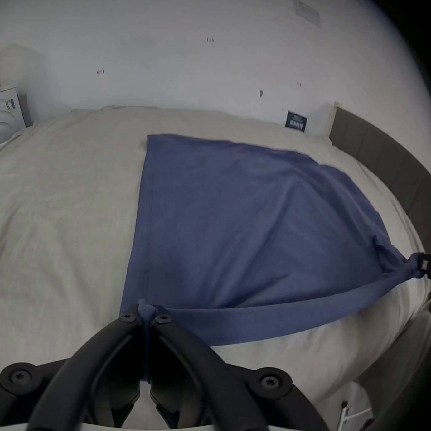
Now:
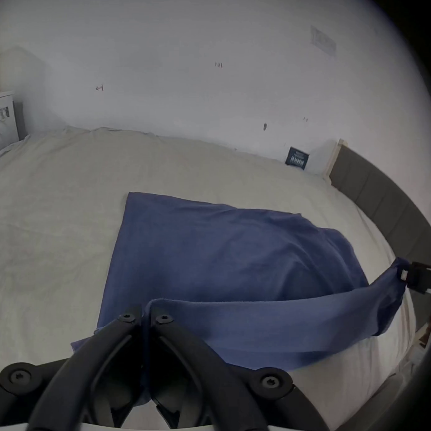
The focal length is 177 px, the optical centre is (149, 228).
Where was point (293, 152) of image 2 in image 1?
[291, 116]
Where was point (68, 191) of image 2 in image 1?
[90, 145]
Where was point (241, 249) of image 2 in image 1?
[252, 171]
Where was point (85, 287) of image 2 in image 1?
[121, 196]
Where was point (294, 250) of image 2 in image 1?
[300, 176]
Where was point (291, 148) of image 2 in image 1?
[289, 113]
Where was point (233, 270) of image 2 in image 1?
[249, 182]
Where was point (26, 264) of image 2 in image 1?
[60, 192]
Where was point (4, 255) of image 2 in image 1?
[36, 192]
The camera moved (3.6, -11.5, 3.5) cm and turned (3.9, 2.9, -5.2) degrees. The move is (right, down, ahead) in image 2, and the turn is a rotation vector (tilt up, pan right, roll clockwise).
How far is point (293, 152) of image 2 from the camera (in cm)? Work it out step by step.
Same point in image 1: (291, 116)
Lens distortion: too large to triangulate
Depth by eye ≈ 82.4 cm
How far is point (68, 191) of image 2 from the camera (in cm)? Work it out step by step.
Same point in image 1: (90, 145)
Lens distortion: too large to triangulate
Depth by eye ≈ 38.6 cm
